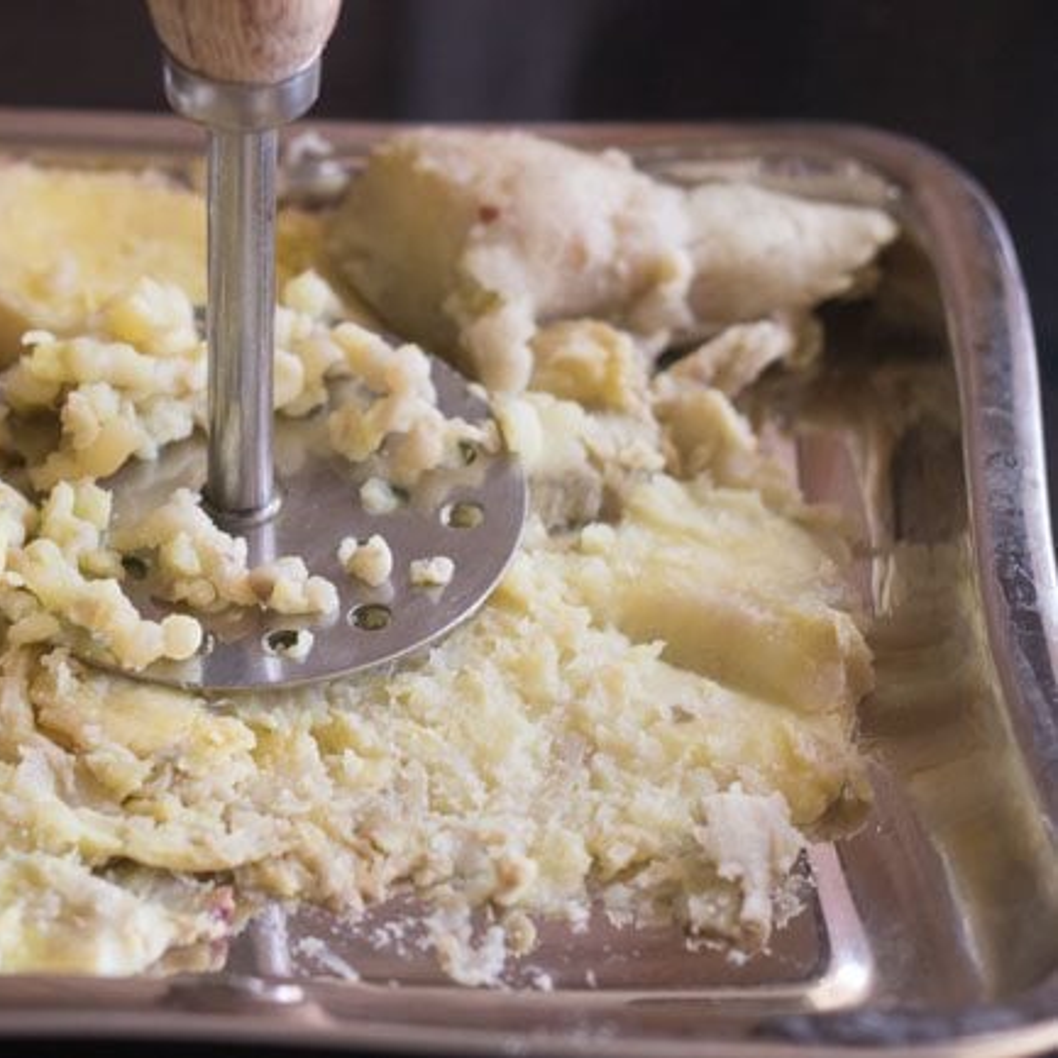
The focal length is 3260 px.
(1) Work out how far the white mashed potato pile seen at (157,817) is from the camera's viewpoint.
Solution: 54.8 cm
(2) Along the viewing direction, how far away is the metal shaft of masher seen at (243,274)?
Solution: 56.1 cm
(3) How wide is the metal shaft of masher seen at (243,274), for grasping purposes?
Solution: 1.1 cm
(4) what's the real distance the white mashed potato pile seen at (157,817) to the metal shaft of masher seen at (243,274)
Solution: 9.4 cm
